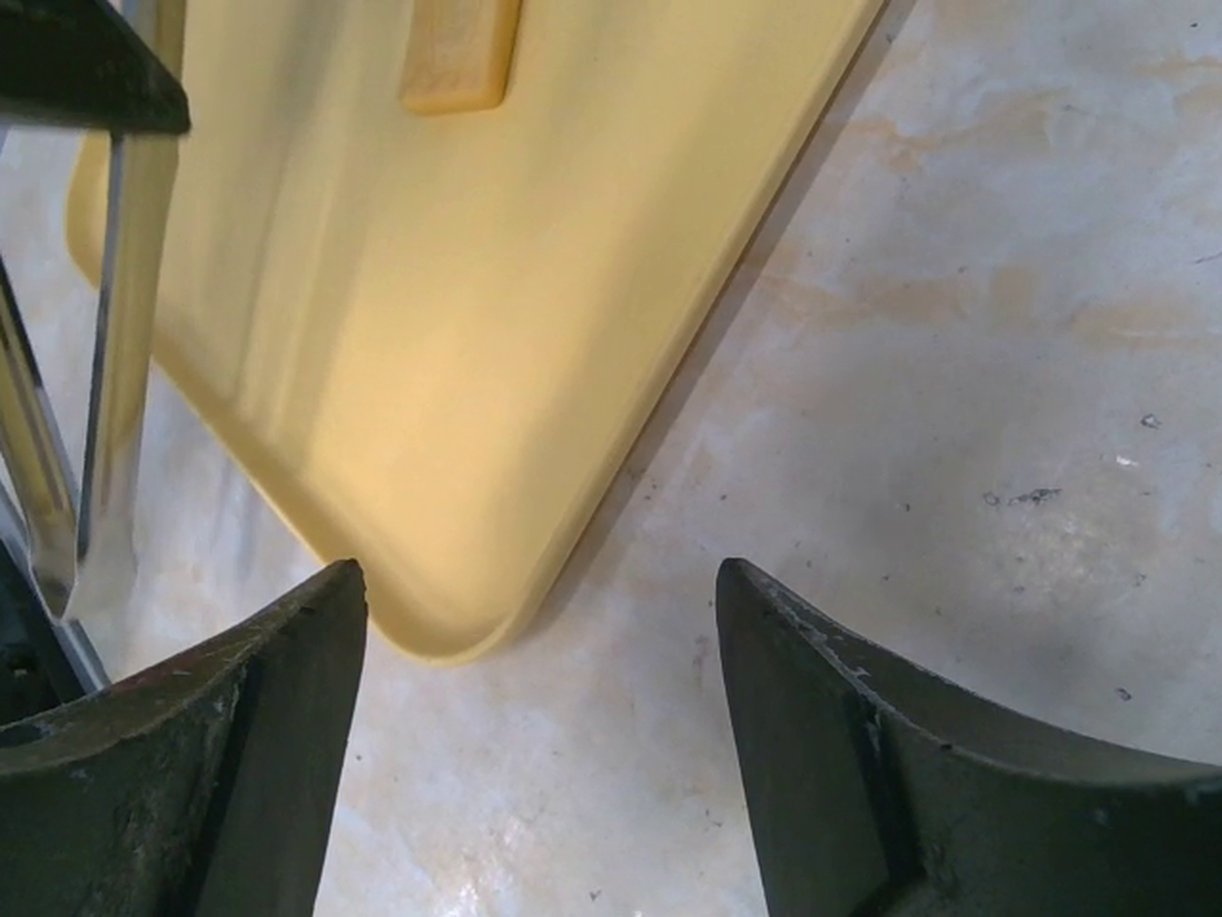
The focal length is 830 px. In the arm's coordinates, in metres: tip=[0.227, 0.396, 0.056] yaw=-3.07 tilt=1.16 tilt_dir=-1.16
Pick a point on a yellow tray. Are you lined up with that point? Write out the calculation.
Yellow tray: at (442, 281)
Going straight down, the gripper lands at: (658, 585)
Gap right in the image ≈ -0.062 m
Gap up in the image ≈ 0.083 m
Image right, in the arm's axes = (cos(yaw), sin(yaw)) = (cos(-3.07), sin(-3.07)) = (-0.997, -0.072)
Image up, in the arm's axes = (-sin(yaw), cos(yaw)) = (0.072, -0.997)
Move = gap right × image right + gap up × image up = -0.062 × (-0.997, -0.072) + 0.083 × (0.072, -0.997) = (0.068, -0.078) m
New position = tip + move = (0.227, 0.396) + (0.068, -0.078) = (0.295, 0.318) m
Distance to move = √(0.068² + (-0.078)²) = 0.103 m
Lined up (within 0.02 m)? 0.103 ≥ 0.02, so no
